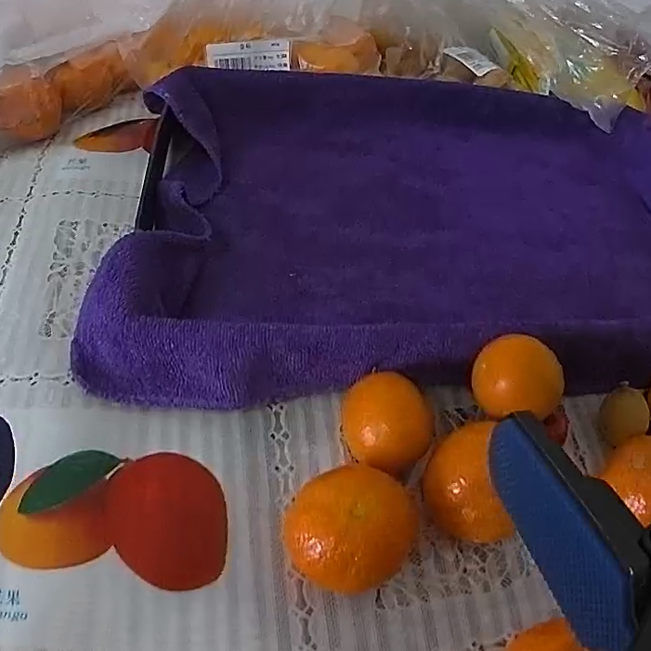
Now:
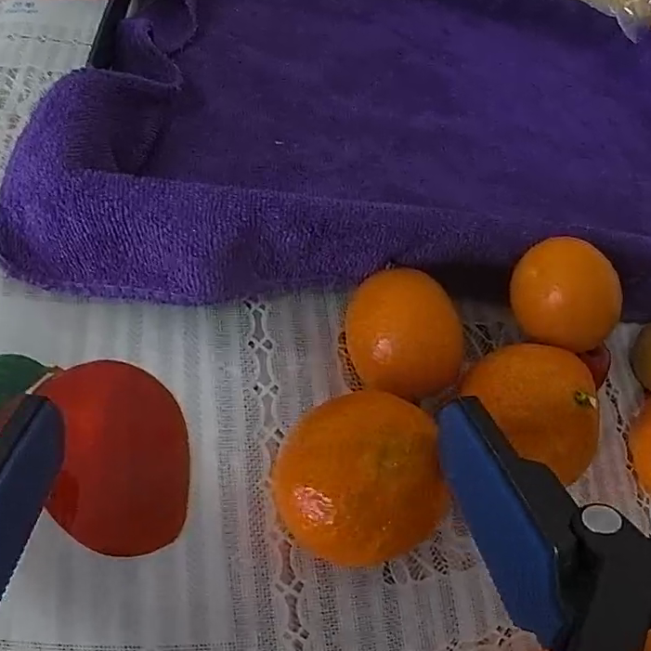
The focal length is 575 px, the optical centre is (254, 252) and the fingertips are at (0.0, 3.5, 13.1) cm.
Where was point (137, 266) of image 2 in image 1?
[183, 383]
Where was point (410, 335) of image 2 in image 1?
[387, 423]
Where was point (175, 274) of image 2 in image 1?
[212, 388]
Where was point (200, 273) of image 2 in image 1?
[229, 386]
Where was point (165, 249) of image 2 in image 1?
[203, 370]
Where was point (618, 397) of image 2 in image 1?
[586, 454]
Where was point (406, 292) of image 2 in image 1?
[384, 391]
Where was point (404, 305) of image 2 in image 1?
[382, 401]
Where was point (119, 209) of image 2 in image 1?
[167, 343]
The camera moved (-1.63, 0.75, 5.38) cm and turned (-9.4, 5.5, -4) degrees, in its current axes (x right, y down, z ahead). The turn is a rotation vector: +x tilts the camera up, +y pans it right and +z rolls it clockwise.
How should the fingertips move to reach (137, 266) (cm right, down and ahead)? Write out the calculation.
Same point in image 1: (183, 383)
Lens distortion: too large to triangulate
Depth ~ 14.8 cm
Right of the camera = (x - centre x) * depth / focal length = (137 - 254) * 14.8 / 575 = -3.0 cm
Down from the camera = (y - centre y) * depth / focal length = (266 - 252) * 14.8 / 575 = 0.4 cm
Offset = (right, down, depth) - fingertips = (-3.0, 0.4, 14.8) - (0.0, 3.5, 13.1) = (-3.0, -3.1, 1.7) cm
Between the fingers? no
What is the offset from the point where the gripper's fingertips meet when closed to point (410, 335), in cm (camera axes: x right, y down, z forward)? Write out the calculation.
Same point in image 1: (387, 423)
Lens distortion: small
With the camera's turn undone = (387, 423) rotated by (9.4, -5.5, 4) degrees = (318, 329)
Disparity in x = 318 - 410 = -92 px
Pixels from centre = 318 - 254 = 64 px
Depth = (focal length * move right - pixels from centre * move ahead) / disparity = (575 * (-1.63) - 64 * 5.38) / (-92) = (-937.25 - 344.32) / (-92) = -1281.57 / (-92) = 13.9 cm
Right of the camera ~ 3.9 cm
Down from the camera ~ 2.1 cm
Offset = (right, down, depth) - fingertips = (3.9, 2.1, 13.9) - (0.0, 3.5, 13.1) = (3.9, -1.4, 0.8) cm
Between the fingers? maybe
